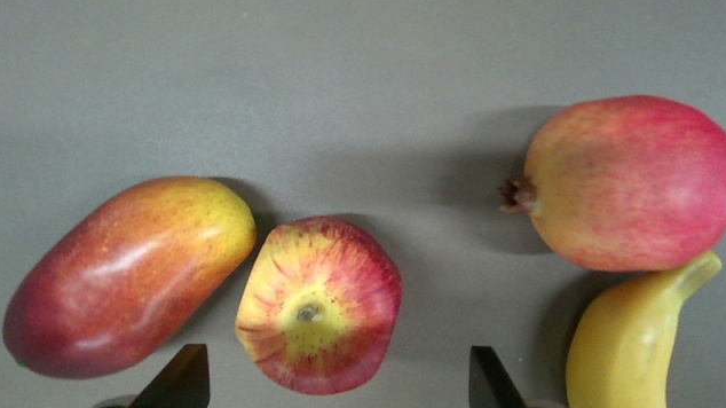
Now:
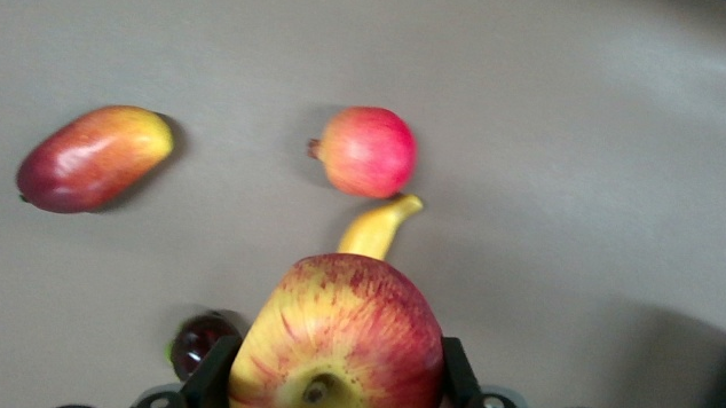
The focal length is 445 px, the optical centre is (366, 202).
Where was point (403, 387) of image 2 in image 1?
moved
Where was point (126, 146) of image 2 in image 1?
[178, 254]
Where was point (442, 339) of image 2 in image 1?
on the gripper
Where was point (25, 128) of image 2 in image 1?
[25, 235]
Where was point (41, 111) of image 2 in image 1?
[45, 204]
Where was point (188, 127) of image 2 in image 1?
[276, 195]
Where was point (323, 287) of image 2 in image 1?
moved
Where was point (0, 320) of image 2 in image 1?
out of view
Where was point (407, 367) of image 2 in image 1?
moved
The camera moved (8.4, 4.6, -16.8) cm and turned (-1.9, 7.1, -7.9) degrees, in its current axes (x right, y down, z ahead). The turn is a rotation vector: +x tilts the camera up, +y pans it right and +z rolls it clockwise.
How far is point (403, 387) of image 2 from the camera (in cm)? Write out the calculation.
In image 1: it moved, so can't triangulate
Depth ≈ 12.7 cm
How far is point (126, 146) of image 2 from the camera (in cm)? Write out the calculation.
In image 1: (178, 254)
Lens distortion: small
Corrected for the turn = (178, 254) rotated by (1.9, -7.1, 7.9) degrees = (105, 210)
Disparity in y = 210 - 146 = 64 px
Pixels from centre = 210 - 202 = 8 px
Depth = (focal length * move down - pixels from centre * move ahead) / disparity = (445 * 4.6 - 8 * (-16.8)) / 64 = (2047 - (-134.4)) / 64 = 2181.4 / 64 = 34.1 cm
